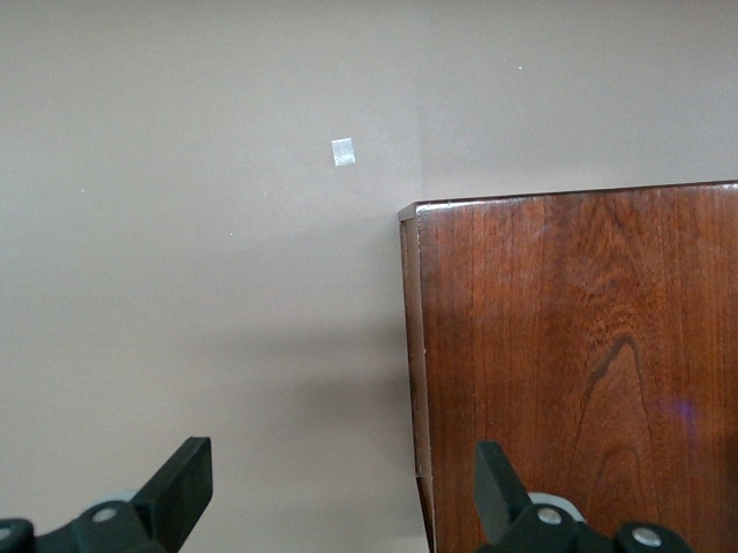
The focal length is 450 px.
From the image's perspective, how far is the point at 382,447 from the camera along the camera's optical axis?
0.568 meters

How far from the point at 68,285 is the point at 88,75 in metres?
0.247

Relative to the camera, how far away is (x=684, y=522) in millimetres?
363

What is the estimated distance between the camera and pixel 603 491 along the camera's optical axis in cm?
35.8

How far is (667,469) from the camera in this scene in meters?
0.357

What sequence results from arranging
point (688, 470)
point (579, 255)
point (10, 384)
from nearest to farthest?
point (579, 255)
point (688, 470)
point (10, 384)

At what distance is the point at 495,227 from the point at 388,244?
22.0 cm

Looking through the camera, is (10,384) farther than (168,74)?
Yes

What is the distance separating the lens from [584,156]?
1.736ft

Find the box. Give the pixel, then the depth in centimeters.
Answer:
(577, 357), 34.3 centimeters

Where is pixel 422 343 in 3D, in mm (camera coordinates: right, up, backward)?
(38, -48, -344)

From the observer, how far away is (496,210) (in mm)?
328

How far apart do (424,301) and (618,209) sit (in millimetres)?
159

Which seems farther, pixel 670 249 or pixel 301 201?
pixel 301 201

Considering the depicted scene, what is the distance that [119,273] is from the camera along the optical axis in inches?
21.11

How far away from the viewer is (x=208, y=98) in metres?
0.514

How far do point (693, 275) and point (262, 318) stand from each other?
43.5 centimetres

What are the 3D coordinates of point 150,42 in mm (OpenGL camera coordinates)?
(-253, 274, -505)
